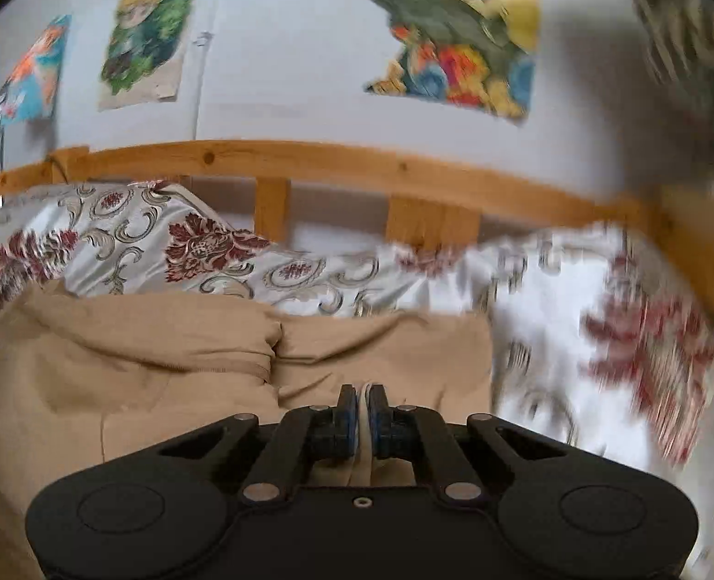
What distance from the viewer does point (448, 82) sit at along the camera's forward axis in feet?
1.343

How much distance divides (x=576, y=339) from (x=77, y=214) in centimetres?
61.1

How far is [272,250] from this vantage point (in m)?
0.438

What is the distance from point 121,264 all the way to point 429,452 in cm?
46.2

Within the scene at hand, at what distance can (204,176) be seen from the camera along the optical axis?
1.564 ft

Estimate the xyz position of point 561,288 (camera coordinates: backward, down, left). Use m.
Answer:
(-0.257, -0.004, -0.174)

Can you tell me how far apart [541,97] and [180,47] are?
60.6 centimetres

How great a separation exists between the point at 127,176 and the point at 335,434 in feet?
1.979

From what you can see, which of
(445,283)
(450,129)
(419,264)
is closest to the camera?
(445,283)

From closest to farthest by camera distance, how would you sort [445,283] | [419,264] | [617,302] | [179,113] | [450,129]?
[617,302] → [445,283] → [419,264] → [450,129] → [179,113]

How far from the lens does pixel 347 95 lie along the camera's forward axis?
445mm

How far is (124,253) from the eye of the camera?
391 mm

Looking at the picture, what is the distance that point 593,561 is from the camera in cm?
2.9

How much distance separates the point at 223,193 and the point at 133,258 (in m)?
0.167

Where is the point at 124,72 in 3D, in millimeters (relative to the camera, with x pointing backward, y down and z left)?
(-476, -454, 474)

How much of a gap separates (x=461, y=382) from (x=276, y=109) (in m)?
0.470

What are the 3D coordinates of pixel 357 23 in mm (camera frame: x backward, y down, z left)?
(-401, -399, 2)

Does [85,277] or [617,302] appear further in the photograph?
[85,277]

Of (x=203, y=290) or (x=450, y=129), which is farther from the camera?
(x=450, y=129)

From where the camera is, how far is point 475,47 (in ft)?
1.243

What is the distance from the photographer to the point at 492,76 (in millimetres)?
391

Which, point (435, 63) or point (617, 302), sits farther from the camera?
point (435, 63)

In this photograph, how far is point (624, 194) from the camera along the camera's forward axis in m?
0.391
